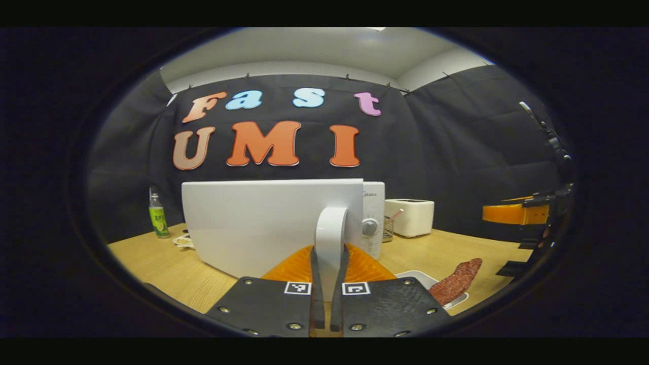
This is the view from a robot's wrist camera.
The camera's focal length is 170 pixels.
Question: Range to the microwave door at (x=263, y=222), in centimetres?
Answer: 16.8

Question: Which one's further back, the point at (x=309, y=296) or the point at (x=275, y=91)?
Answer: point at (x=275, y=91)

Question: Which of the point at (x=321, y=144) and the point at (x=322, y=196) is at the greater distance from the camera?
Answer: point at (x=321, y=144)

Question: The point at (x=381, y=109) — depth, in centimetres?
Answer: 80.4

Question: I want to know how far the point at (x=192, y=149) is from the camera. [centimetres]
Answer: 64.8

